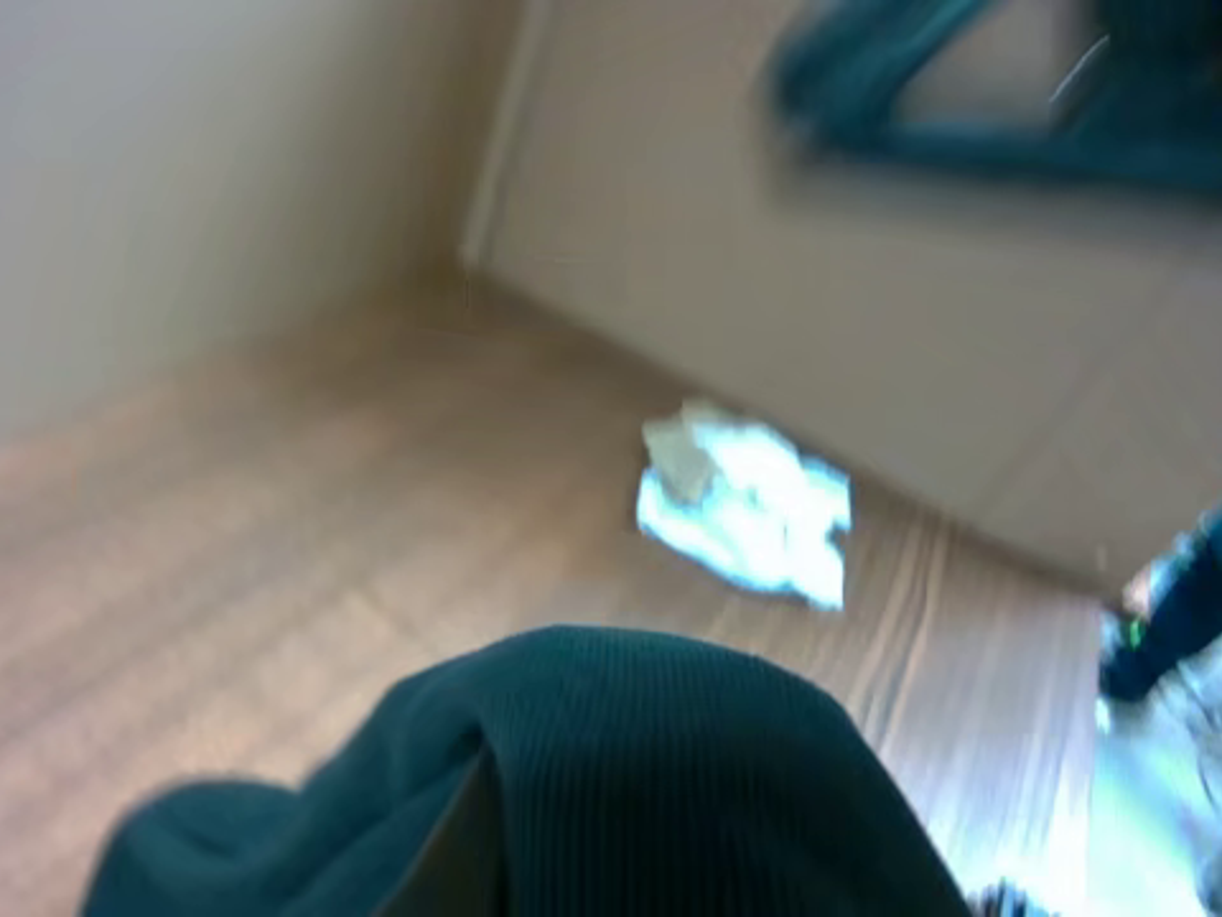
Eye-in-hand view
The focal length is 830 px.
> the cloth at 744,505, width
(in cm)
17.1
